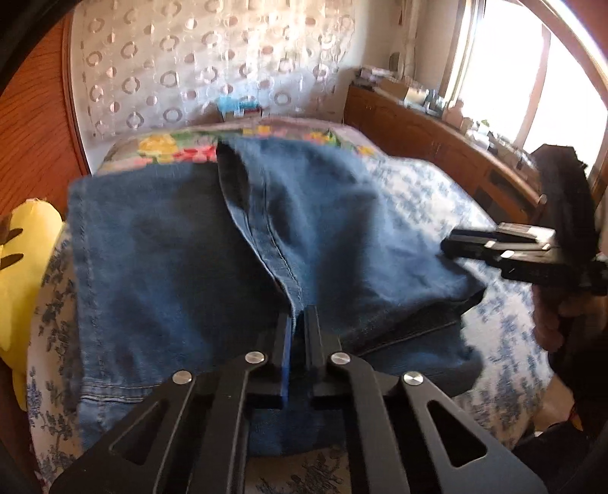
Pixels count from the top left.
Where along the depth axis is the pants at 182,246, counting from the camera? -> Approximately 0.144m
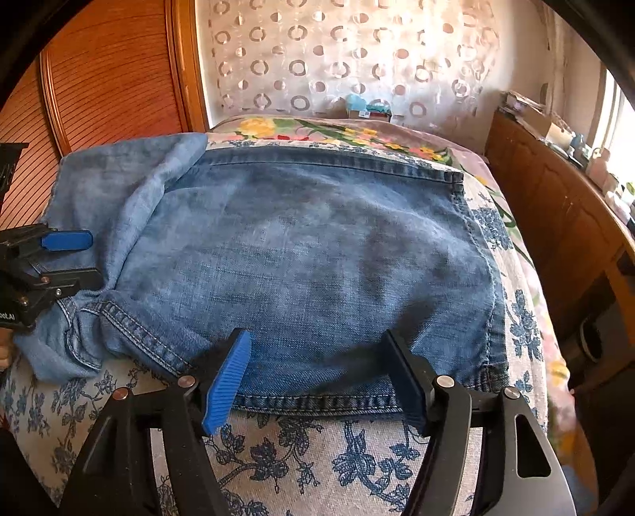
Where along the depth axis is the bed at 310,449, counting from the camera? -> Approximately 0.102m
